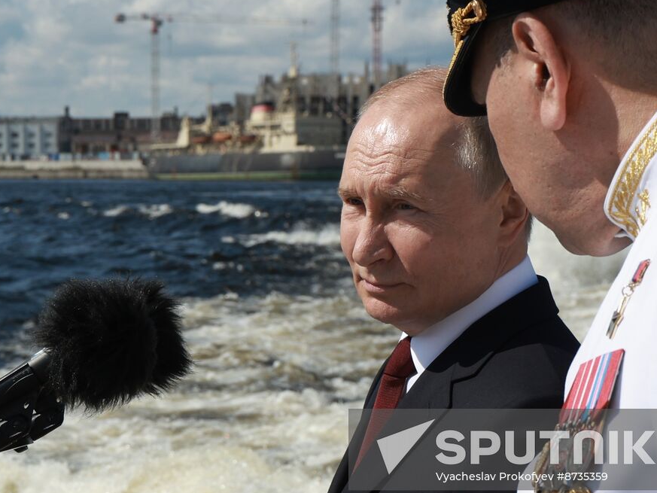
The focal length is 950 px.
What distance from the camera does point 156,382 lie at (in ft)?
6.70

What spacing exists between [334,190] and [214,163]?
19700 millimetres

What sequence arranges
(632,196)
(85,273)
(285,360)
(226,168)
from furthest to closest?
(226,168) → (85,273) → (285,360) → (632,196)

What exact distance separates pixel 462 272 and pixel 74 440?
4.98m

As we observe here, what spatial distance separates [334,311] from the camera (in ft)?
38.4

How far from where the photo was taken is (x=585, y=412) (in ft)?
3.19

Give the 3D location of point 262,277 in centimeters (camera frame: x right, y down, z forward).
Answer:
(-108, 50, 1550)

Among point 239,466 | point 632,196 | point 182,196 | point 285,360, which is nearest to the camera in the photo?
point 632,196

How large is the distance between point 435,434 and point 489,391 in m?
0.13

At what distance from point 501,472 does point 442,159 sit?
630 mm

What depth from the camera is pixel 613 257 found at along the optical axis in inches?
644

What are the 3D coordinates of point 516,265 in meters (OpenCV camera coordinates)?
(0.40, 0.04, 2.03)

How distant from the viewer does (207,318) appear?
11.6 metres

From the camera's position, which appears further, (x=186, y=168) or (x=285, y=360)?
(x=186, y=168)

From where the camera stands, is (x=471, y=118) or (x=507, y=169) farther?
(x=471, y=118)

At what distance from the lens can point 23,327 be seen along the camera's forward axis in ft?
37.0

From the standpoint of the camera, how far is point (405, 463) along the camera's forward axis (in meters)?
1.75

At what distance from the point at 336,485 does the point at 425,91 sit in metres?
0.81

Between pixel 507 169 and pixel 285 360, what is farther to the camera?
pixel 285 360

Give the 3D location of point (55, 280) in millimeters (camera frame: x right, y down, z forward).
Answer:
(-4555, 564, 15824)

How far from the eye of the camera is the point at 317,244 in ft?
69.5

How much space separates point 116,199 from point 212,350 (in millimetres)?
37494

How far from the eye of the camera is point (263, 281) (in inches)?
594
